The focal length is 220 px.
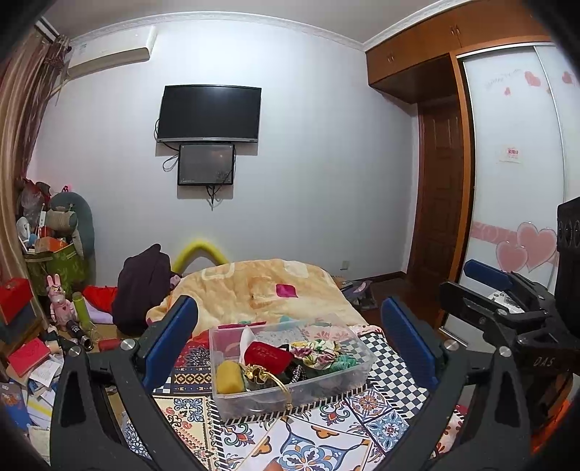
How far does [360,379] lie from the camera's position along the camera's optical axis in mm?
305

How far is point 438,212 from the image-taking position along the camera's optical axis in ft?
6.125

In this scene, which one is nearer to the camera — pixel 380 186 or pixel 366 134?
pixel 366 134

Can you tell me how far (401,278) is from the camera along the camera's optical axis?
2364mm

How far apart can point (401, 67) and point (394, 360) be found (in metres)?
2.047

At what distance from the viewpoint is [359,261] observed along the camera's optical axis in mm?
2135

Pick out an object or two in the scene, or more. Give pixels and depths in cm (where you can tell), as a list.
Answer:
- floral scrunchie [315,353]: 30.3 cm
- red pouch [268,357]: 29.9 cm
- folded yellow blanket [261,286]: 87.6 cm
- dark garment [141,286]: 73.9 cm
- wardrobe [508,163]
- yellow soft block [229,377]: 25.2 cm

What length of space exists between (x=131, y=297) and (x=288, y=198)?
4.340 ft

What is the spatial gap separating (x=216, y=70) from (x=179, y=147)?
2.265 ft

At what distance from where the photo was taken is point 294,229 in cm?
180.8

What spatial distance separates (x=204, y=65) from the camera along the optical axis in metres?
1.249

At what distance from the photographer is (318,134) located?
169.8cm

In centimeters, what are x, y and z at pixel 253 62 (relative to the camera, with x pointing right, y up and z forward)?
(-29.2, 136.8, 137.2)

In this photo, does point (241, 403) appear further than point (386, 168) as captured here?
No

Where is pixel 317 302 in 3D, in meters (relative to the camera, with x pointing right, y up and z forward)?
(0.104, -0.267, 0.837)

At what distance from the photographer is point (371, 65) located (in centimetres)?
164.8

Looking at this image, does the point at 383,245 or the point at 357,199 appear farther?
the point at 383,245

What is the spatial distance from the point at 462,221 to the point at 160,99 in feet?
7.294
